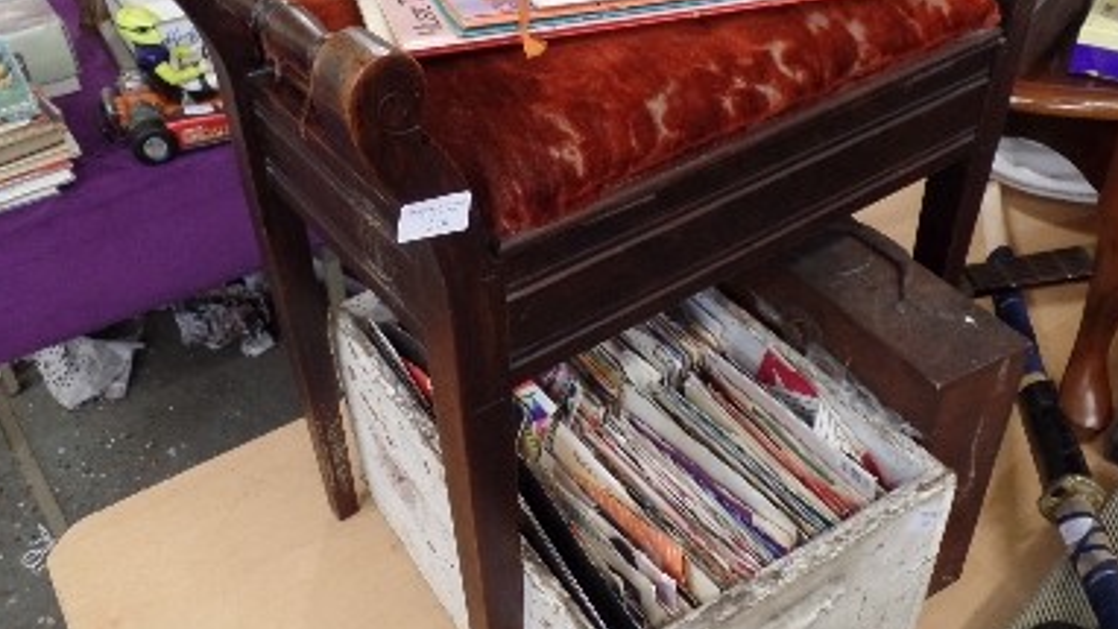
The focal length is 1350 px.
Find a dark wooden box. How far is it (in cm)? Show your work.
Position in the image: (902, 352)
Edges: (812, 241), (993, 469)
Apparent size = sqrt((993 - 812)^2 + (469 - 241)^2) = 291 px
Actual size: about 21.6 cm
Depth = focal length * actual size / apparent size = 1350 * 21.6 / 291 = 100.2 cm
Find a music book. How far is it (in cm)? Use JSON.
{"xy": [440, 36], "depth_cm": 80.3}
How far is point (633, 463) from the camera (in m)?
0.987
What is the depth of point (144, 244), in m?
1.489
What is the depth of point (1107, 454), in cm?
121.1
